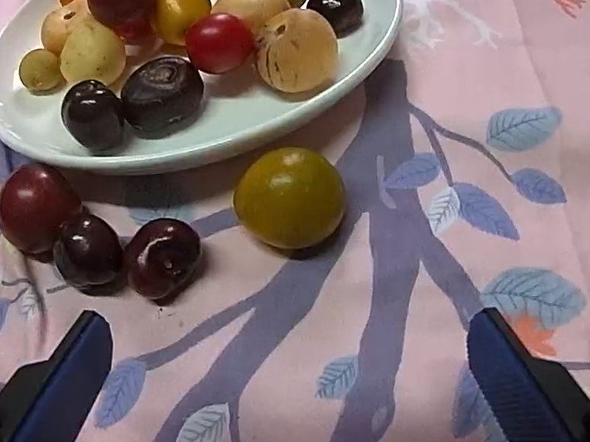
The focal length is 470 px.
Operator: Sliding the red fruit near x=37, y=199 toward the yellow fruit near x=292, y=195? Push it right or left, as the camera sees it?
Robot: right
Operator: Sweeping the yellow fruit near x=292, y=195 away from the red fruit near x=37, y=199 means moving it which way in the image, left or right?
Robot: right
